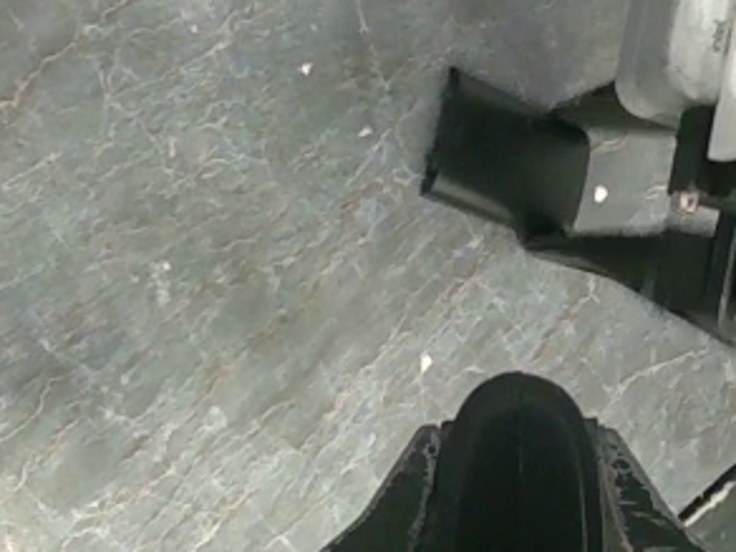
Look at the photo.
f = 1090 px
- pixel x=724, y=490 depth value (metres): 0.47
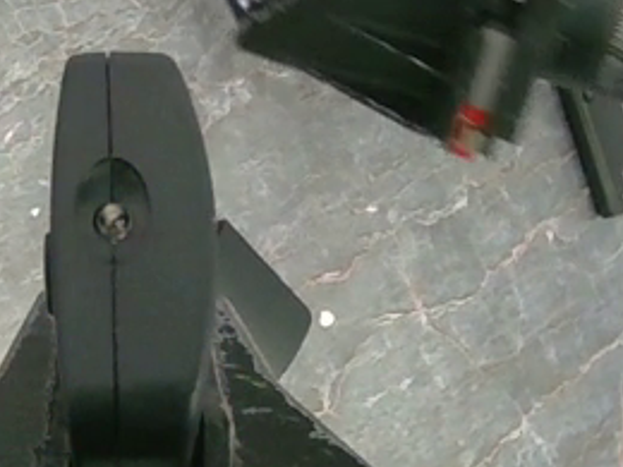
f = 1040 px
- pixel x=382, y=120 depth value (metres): 0.46
